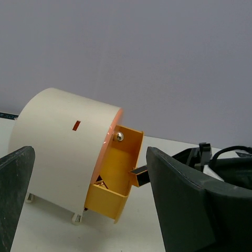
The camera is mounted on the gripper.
Q1. Do we move right or left to line up with the drawer at pixel x=114, y=194?
A1. Right

Q2. So is the lipstick at pixel x=139, y=176 left of the fingers, or right of them?
A2. Right

Q3. Robot, how far forward along the gripper's pointing direction is the drawer at pixel x=114, y=194 from your fingertips?
A3. ~5.1 centimeters

Q4. Would a 10 centimeters advance of the TCP along its approach vector fall short of the lipstick at pixel x=139, y=176? (Y/N)
A4. N

